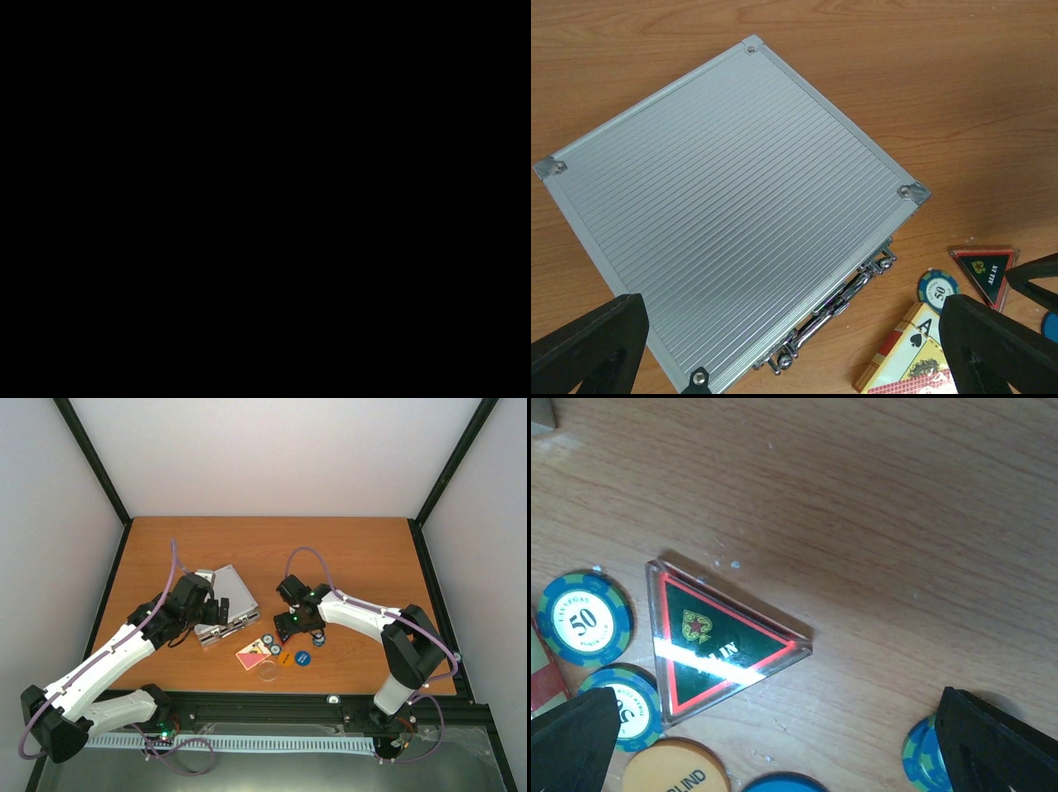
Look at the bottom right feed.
You're trying to reach the triangle at pixel (x=714, y=646). Move left or right? Reply in plain English.
Answer: Compared with the jaws, the triangle at pixel (x=714, y=646) is off to the left.
How far is the triangle at pixel (x=714, y=646) beyond where the jaws currently end, along the gripper axis? Roughly is fine. Reply in plain English.
Answer: Ignoring sideways offset, the triangle at pixel (x=714, y=646) is ahead of the fingertips along the gripper's axis by 4 centimetres.
